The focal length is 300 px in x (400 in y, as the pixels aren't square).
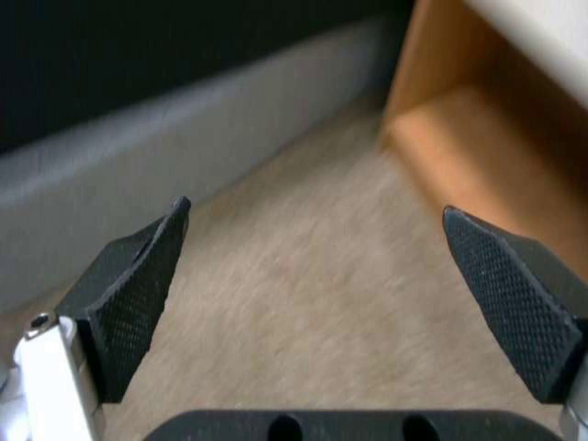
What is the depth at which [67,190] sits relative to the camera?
273 mm

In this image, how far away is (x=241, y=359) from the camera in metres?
0.318

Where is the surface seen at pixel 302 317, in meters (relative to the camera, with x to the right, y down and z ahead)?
(0.008, 0.084, 0.341)

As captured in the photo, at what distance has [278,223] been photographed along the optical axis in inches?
15.29

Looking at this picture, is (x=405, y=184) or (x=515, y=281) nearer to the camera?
(x=515, y=281)

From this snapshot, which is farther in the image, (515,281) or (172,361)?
(172,361)

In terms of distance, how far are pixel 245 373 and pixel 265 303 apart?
6.1cm

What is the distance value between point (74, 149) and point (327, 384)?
29.5 cm

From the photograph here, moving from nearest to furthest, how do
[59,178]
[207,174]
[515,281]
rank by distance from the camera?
1. [515,281]
2. [59,178]
3. [207,174]

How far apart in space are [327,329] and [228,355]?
0.363 ft

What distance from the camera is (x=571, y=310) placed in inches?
2.78

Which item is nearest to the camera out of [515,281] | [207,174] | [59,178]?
[515,281]

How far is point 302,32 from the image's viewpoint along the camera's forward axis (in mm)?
342

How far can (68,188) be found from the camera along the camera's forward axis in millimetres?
273

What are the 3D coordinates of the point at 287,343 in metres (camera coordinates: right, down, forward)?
(-0.008, 0.102, 0.328)

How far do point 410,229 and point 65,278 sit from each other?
0.406 m

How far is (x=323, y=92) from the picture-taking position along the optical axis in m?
0.415

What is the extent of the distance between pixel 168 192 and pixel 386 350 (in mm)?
281

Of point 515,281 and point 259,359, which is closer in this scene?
point 515,281

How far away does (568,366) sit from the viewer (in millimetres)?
71

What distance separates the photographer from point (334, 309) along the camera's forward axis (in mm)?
346

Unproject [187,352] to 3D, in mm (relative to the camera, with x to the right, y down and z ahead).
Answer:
(-115, 107, 319)

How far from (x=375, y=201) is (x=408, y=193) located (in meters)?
0.050
